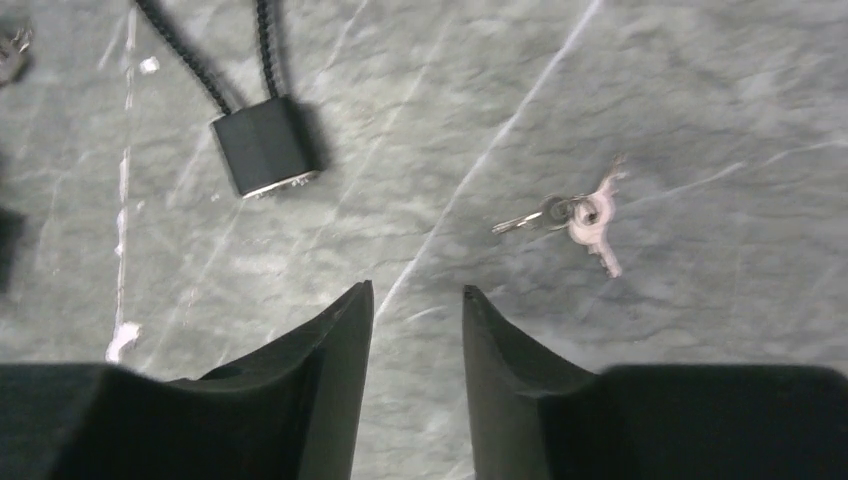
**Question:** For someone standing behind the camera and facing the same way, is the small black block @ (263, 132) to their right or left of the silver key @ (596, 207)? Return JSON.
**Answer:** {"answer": "left"}

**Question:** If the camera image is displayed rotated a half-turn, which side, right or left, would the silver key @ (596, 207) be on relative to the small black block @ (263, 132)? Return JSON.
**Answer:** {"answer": "left"}

